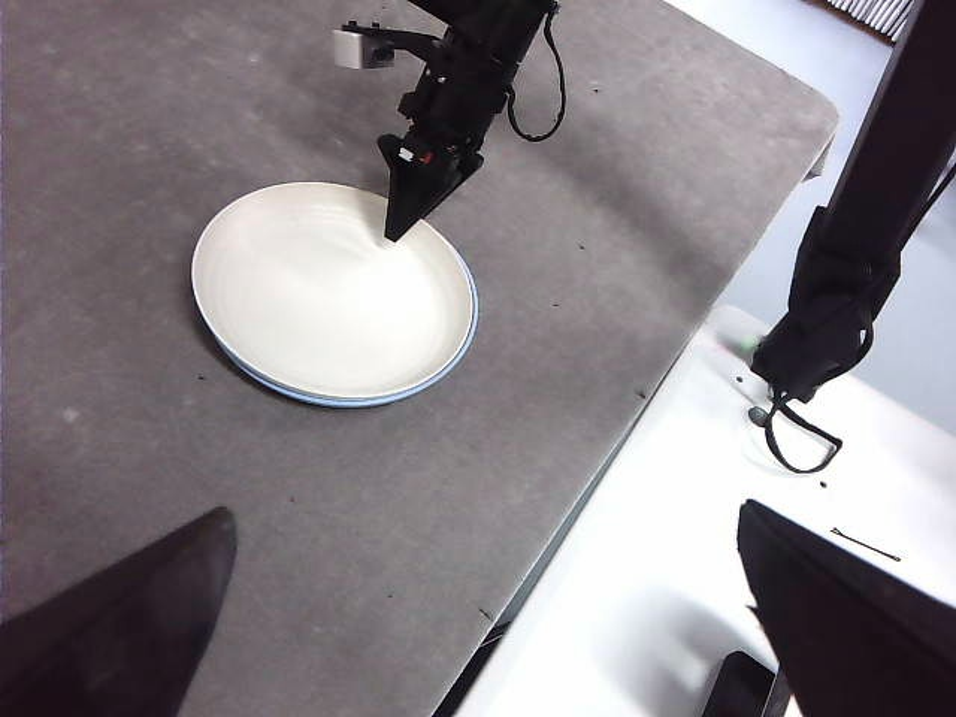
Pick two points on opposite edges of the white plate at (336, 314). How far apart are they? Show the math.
Real span ≈ 21.4 cm
Edge pixels: (208, 225), (454, 365)
Span in pixels = √((454 - 208)² + (365 - 225)²) = 283 px
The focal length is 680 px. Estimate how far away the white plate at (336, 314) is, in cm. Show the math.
Depth = focal length · real span / span in pixels = 680 · 21.4 / 283 = 51.4 cm
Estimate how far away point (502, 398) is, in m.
0.521
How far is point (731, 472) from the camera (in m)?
0.526
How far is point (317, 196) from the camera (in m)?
0.568
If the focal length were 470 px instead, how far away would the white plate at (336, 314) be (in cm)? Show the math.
Depth = focal length · real span / span in pixels = 470 · 21.4 / 283 = 35.5 cm
